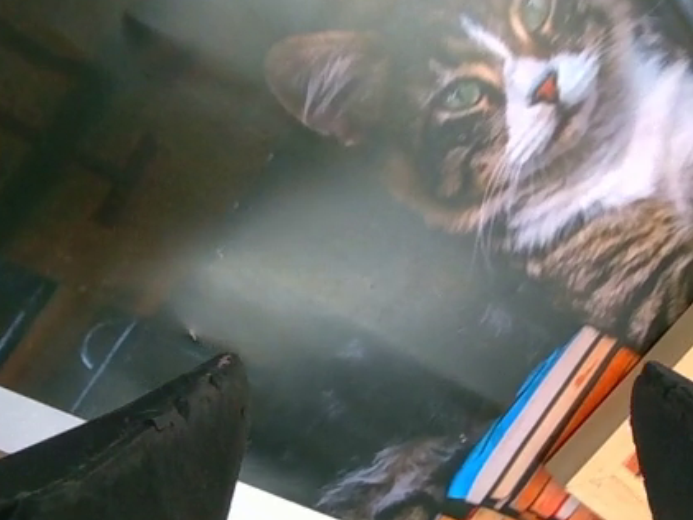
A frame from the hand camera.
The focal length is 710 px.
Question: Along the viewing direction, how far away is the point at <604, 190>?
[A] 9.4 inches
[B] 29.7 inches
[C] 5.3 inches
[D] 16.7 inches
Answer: A

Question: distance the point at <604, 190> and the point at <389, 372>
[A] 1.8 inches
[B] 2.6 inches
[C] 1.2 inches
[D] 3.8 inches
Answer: D

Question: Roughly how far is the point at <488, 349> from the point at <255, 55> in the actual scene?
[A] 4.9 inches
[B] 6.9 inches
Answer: A

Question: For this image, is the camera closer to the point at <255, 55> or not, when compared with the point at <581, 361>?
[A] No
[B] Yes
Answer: B

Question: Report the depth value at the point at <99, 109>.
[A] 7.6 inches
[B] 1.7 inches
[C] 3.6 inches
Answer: A

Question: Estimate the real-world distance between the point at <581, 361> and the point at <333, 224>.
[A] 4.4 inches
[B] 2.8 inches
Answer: A

